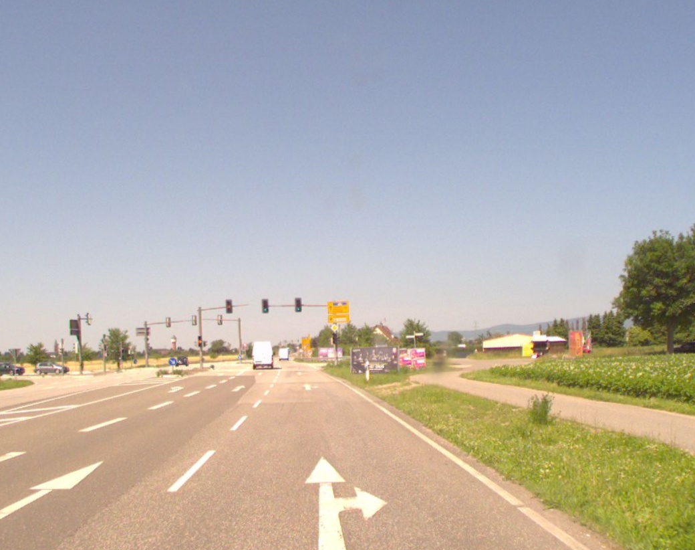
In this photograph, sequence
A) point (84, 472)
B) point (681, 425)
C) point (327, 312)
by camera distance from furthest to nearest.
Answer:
1. point (327, 312)
2. point (681, 425)
3. point (84, 472)

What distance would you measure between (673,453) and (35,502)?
7.83 m

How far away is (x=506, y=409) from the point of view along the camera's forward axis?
16456mm

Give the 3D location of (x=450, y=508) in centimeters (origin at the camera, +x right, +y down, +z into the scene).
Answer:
(98, 223, 613)

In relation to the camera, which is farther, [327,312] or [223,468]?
[327,312]

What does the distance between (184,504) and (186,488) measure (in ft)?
2.76

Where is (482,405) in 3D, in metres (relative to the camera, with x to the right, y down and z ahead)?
(3.60, 3.51, 17.53)

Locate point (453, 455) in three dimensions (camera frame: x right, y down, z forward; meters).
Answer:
(1.52, 2.60, 9.32)

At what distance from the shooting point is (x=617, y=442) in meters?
9.47

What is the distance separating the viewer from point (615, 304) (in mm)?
61969

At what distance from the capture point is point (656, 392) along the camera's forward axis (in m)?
20.1

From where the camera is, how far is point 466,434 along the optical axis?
10.7m

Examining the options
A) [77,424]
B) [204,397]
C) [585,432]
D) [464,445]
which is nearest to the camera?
[464,445]

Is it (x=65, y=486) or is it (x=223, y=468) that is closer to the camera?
(x=65, y=486)

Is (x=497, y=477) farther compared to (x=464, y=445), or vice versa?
(x=464, y=445)

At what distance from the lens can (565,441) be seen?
34.0ft

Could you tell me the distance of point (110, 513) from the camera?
6019mm

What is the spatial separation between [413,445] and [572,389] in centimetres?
1383

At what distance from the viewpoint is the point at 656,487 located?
6580 millimetres

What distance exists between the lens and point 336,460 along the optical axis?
8924 mm

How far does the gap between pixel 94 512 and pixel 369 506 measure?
2.71m

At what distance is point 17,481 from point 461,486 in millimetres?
5479

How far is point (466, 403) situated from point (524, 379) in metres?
12.3
